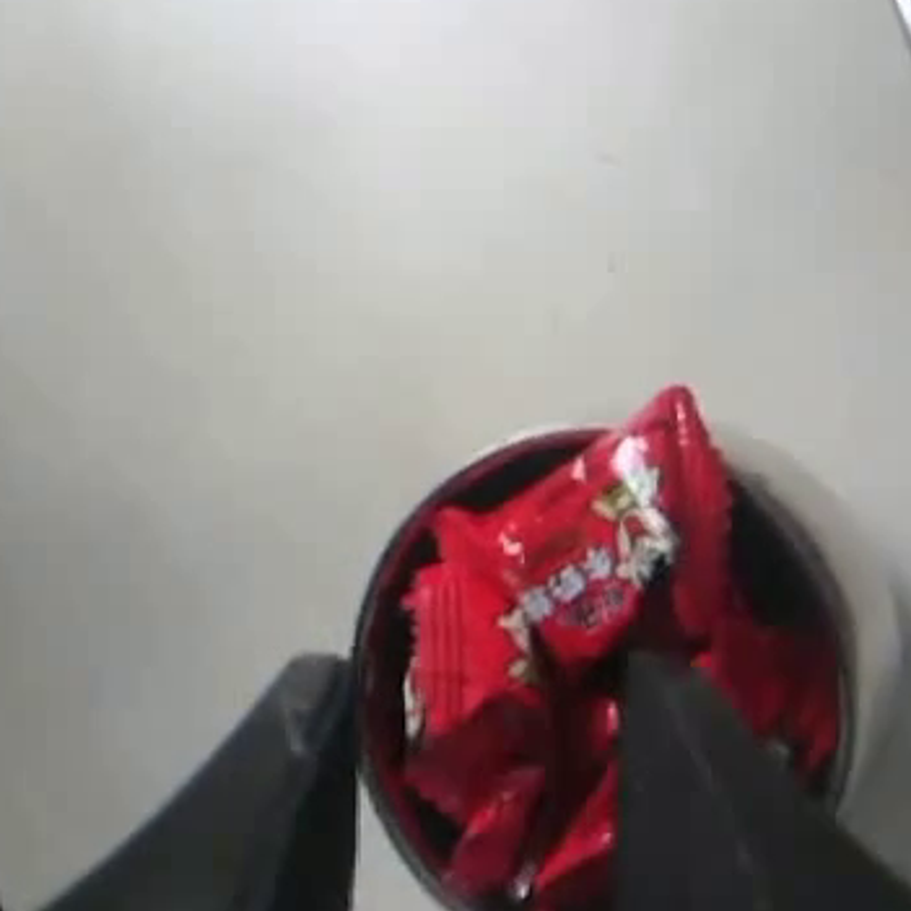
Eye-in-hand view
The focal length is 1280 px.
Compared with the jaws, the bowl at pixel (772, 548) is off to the right.
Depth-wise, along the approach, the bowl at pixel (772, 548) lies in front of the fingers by 39mm.
